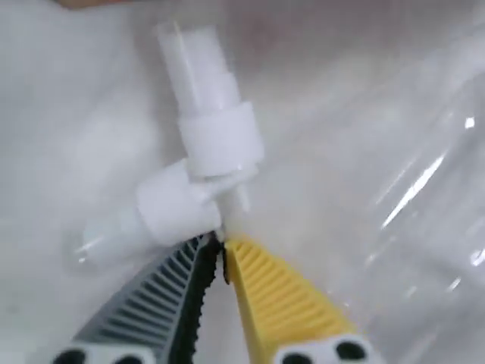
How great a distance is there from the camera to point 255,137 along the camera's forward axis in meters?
0.10

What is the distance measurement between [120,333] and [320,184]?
0.08m

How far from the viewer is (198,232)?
0.365ft

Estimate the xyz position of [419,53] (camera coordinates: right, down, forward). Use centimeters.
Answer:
(6.4, -4.7, 12.5)

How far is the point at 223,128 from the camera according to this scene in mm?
98

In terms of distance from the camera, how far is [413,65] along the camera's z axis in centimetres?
12.5

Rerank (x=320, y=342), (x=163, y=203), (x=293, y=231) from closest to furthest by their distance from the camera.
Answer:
(x=320, y=342)
(x=163, y=203)
(x=293, y=231)

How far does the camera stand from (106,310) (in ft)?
0.28

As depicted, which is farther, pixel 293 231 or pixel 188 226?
pixel 293 231

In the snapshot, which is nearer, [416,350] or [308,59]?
[308,59]

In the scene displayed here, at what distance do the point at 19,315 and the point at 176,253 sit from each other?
65 mm

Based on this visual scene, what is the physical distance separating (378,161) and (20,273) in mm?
135

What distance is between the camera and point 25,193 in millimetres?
115

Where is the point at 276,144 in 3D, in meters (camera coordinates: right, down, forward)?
(0.012, -0.014, 0.124)

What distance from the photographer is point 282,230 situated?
13.1cm

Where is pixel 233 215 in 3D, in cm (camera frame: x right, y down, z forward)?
(-0.4, 1.1, 11.8)

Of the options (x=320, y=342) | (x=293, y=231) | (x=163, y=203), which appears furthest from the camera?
(x=293, y=231)

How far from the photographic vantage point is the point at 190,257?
0.364 ft

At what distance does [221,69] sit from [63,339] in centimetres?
11.2

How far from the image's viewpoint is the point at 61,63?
0.11 meters

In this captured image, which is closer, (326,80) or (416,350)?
(326,80)

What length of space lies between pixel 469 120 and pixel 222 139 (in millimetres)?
99

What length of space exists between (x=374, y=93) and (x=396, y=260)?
67mm
